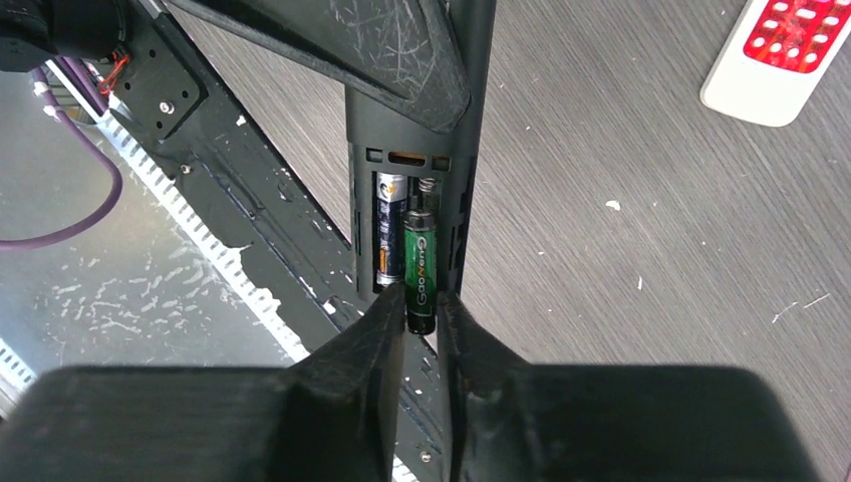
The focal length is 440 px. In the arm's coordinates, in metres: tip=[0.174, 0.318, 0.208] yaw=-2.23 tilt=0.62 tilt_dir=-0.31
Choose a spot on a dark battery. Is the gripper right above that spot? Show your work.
Dark battery: at (387, 236)
Spot straight below the gripper: (419, 291)
Offset right in the picture ≈ -0.010 m
Offset up in the picture ≈ 0.020 m
Picture right, in the arm's axes = (cos(yaw), sin(yaw)) = (cos(-2.23), sin(-2.23)) = (-0.612, -0.790)
Picture up, in the arm's axes = (-sin(yaw), cos(yaw)) = (0.790, -0.612)
Move = offset right * picture right + offset up * picture up = -0.010 * (-0.612, -0.790) + 0.020 * (0.790, -0.612) = (0.022, -0.004) m
New position = tip + move = (0.174, 0.318) + (0.022, -0.004) = (0.196, 0.314) m
Length of the move = sqrt(0.022^2 + (-0.004)^2) = 0.022 m
Lined up (within 0.02 m)? 0.022 >= 0.02, so no
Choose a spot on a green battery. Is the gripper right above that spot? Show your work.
Green battery: at (420, 263)
Spot straight below the gripper: (419, 291)
Offset right in the picture ≈ 0.002 m
Offset up in the picture ≈ 0.013 m
Picture right, in the arm's axes = (cos(yaw), sin(yaw)) = (cos(-2.23), sin(-2.23)) = (-0.612, -0.790)
Picture up, in the arm's axes = (-sin(yaw), cos(yaw)) = (0.790, -0.612)
Move = offset right * picture right + offset up * picture up = 0.002 * (-0.612, -0.790) + 0.013 * (0.790, -0.612) = (0.009, -0.010) m
New position = tip + move = (0.174, 0.318) + (0.009, -0.010) = (0.183, 0.308) m
Length of the move = sqrt(0.009^2 + (-0.010)^2) = 0.013 m
Lined up (within 0.02 m)? 0.013 < 0.02, so yes
